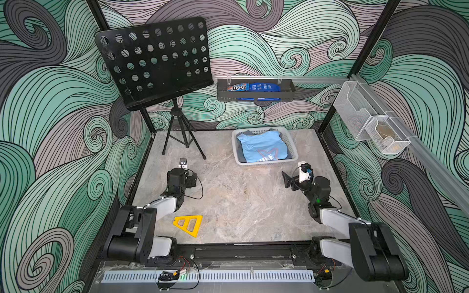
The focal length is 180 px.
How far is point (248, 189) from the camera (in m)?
0.959
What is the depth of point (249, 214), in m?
0.865
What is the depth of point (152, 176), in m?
1.000
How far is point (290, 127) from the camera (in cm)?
127.0
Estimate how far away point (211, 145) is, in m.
1.162
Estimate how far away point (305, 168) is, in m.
0.731
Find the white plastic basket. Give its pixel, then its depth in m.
(293, 155), 1.008 m
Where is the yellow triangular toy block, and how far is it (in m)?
(189, 223), 0.841 m
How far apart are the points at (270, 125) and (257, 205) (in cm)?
59.9
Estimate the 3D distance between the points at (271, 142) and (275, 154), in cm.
8.9
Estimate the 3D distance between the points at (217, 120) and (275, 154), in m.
0.464
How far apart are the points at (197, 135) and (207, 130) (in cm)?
9.9
